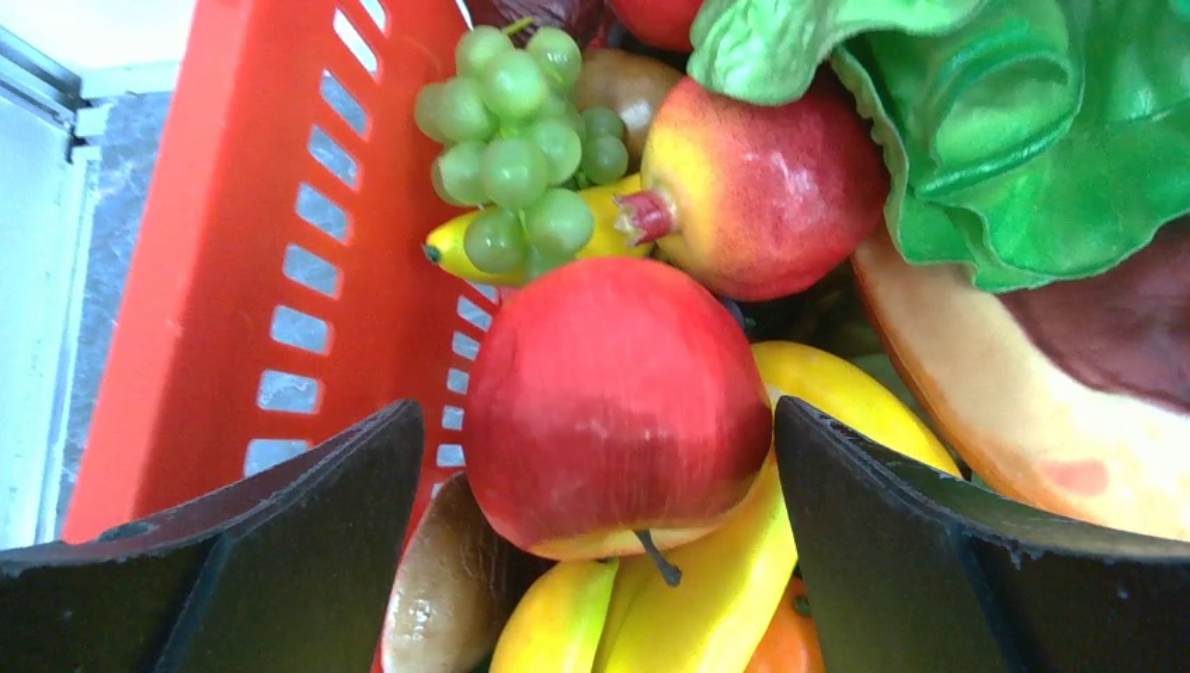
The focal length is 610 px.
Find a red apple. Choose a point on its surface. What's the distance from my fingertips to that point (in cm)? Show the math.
Where the fingertips would meet: pixel (596, 414), depth: about 14.9 cm
Red apple: pixel (618, 419), depth: about 13.0 cm
Forward = object depth - fingertip depth = 13.0 - 14.9 = -1.9 cm
Right of the fingertips: about 0.5 cm
Down from the fingertips: about -0.1 cm
Distance = sqrt(forward^2 + right^2 + down^2) = sqrt((-1.9)^2 + 0.5^2 + (-0.1)^2) = 2.0 cm
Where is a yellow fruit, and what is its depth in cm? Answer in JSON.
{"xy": [552, 631], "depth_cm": 16.5}
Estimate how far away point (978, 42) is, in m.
0.11
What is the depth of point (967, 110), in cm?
12.8
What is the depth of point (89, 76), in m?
0.42
